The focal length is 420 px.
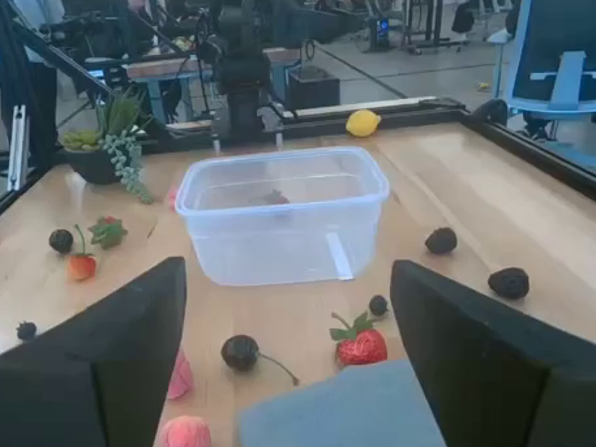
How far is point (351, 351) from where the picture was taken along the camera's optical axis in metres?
0.270

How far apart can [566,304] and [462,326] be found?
0.303 metres

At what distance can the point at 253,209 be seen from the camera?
0.314 m

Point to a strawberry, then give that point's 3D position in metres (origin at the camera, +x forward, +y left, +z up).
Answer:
[361,342], at (0.272, -0.039, -0.075)

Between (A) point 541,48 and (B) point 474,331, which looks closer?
(B) point 474,331

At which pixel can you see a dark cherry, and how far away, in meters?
[240,352], 0.280 meters

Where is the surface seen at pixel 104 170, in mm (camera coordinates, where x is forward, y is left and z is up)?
(587, 282, 78)

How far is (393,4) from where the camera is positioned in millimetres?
3696

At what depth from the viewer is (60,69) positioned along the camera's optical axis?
0.622m

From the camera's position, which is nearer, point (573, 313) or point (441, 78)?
point (573, 313)

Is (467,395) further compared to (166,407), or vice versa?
(166,407)

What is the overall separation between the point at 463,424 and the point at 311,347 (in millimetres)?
225

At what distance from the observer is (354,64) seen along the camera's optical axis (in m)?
3.389

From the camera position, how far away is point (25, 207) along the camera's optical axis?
55.2 centimetres

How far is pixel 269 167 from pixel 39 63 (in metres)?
0.480

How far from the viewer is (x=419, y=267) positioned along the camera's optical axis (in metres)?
0.101

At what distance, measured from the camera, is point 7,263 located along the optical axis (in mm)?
419

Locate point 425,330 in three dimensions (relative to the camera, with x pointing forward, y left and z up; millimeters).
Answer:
(92, -26, -22)

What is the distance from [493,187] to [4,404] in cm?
54.7
